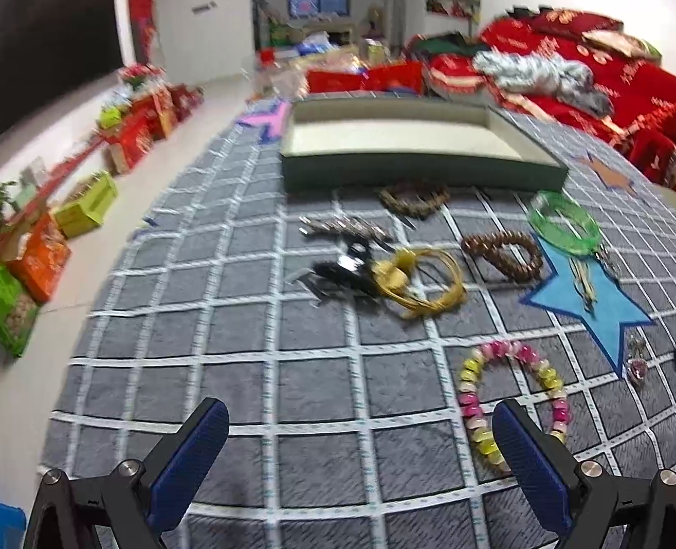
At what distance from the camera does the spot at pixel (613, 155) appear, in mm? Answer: 431mm
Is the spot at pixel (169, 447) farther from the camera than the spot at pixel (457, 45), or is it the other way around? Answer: The spot at pixel (457, 45)
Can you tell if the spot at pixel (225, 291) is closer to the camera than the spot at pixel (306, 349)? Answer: No
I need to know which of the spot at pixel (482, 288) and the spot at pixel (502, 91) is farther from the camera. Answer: The spot at pixel (502, 91)
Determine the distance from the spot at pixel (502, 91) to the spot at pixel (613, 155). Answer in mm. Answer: 1200mm
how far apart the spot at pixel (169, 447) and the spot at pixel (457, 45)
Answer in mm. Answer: 3235mm
